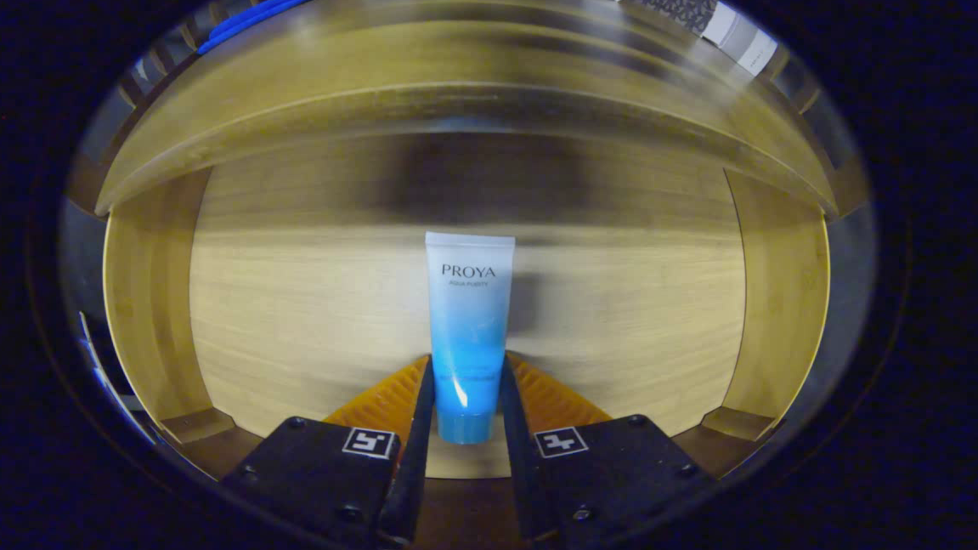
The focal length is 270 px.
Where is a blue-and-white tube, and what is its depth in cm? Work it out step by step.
Pixel: (469, 330)
Opposite edges: (430, 336), (506, 342)
Size in the image = √((506 - 430)² + (342 - 336)²) = 76 px
Actual size ≈ 3.2 cm
Distance from the camera = focal length · actual size / size in the image = 270 · 3.2 / 76 = 11.4 cm
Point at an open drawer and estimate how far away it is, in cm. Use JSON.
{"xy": [302, 316], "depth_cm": 13.2}
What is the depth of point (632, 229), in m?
0.148
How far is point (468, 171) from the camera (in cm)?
15.4
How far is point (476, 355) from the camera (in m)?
0.109
